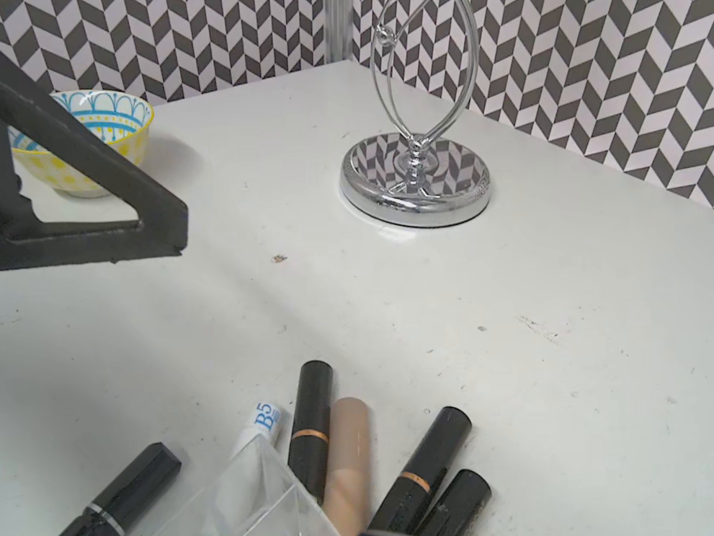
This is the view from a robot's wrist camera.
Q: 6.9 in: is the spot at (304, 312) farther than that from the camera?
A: Yes.
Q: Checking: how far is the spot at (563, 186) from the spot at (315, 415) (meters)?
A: Somewhere around 0.386 m.
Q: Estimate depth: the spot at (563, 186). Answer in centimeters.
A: 51.9 cm, roughly.
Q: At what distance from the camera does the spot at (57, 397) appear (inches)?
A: 11.0 in or so.
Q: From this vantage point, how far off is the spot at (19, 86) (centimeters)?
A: The spot at (19, 86) sits about 14.5 cm away.
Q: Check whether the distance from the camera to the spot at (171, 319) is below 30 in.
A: Yes.
